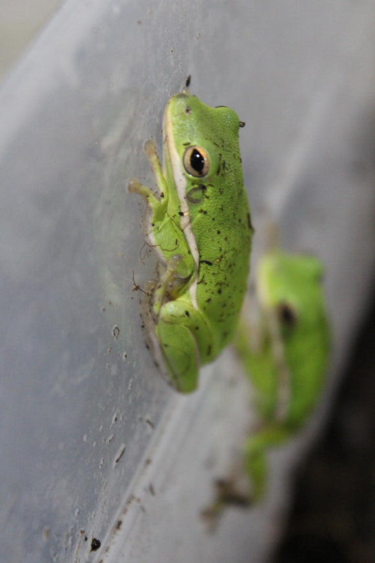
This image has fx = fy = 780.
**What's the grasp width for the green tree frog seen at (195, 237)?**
15 mm.

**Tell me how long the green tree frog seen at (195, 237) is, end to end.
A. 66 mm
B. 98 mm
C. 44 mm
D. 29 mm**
C.

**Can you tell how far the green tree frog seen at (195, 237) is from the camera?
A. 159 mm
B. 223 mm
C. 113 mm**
C.

